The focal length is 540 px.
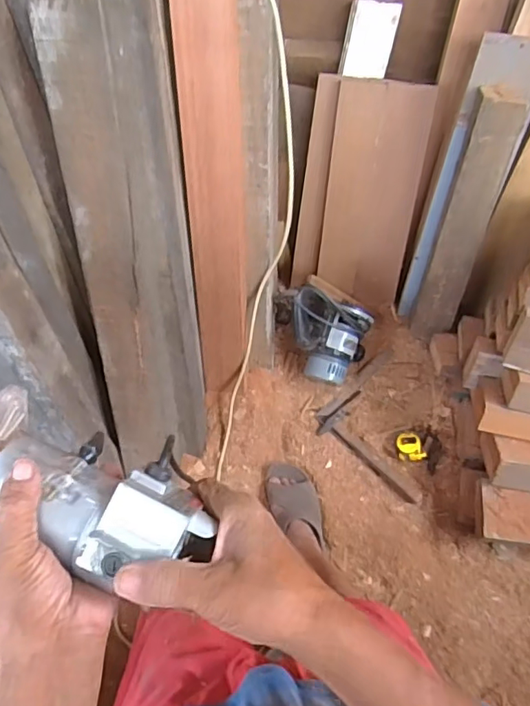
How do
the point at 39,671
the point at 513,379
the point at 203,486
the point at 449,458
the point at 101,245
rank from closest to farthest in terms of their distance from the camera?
the point at 39,671
the point at 203,486
the point at 101,245
the point at 513,379
the point at 449,458

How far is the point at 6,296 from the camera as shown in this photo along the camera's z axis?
83.1cm

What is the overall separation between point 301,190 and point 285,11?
15.77 inches

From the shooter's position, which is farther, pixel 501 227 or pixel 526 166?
pixel 501 227

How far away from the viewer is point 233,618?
31.8 cm

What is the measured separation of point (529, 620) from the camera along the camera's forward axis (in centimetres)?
116.2

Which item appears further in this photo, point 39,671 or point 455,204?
point 455,204

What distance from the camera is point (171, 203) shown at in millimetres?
1027

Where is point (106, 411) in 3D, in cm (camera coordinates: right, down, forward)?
(-34.4, 12.7, 116.3)

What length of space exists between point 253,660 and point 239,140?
87.7 centimetres

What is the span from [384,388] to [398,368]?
0.075 metres

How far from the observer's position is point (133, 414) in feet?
3.817

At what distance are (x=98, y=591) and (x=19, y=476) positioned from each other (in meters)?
0.092

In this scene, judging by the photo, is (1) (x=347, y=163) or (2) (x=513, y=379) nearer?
(2) (x=513, y=379)

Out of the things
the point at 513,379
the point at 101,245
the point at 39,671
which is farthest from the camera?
the point at 513,379

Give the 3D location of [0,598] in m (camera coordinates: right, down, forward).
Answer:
(-0.159, 0.147, 0.322)

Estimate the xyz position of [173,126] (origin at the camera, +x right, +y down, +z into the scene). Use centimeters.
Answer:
(-17.2, -42.8, 101.2)

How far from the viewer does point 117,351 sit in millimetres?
1071

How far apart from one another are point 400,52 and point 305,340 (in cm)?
74.3

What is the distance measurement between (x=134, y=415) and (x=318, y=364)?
18.44 inches

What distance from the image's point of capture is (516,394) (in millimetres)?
1097

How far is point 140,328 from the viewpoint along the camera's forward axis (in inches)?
40.94

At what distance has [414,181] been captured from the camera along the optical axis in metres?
1.306
